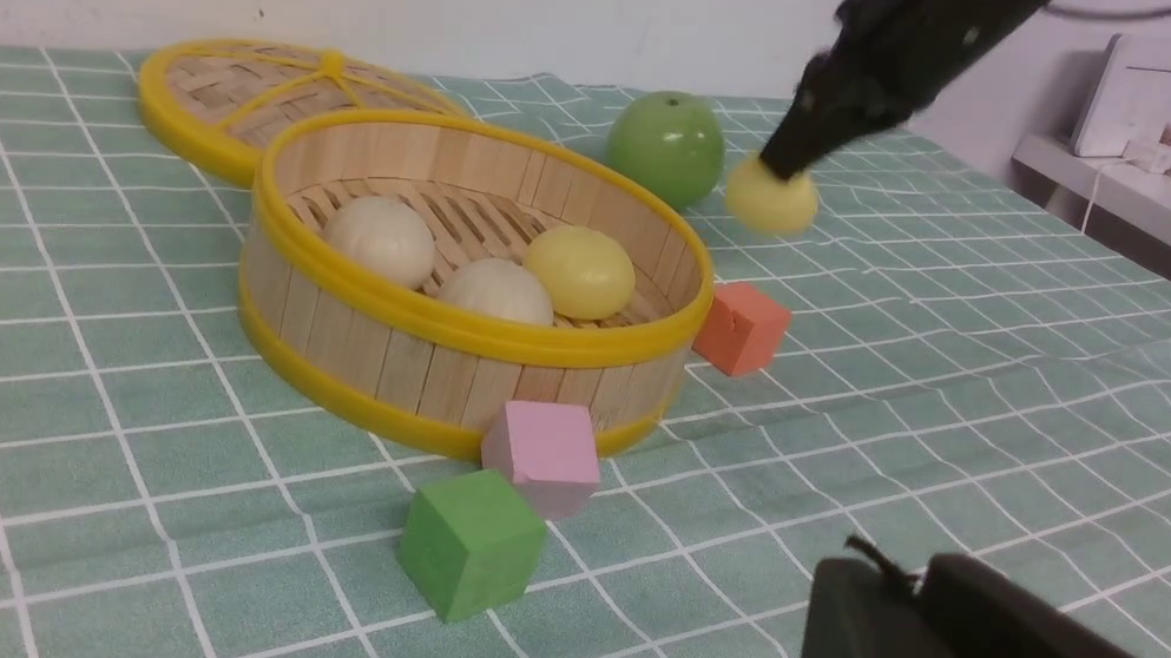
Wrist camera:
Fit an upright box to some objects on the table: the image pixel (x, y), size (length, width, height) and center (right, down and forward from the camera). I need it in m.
- green cube: [471, 544]; [0.036, 0.035, 0.033]; [-0.041, 0.077, 0.362] m

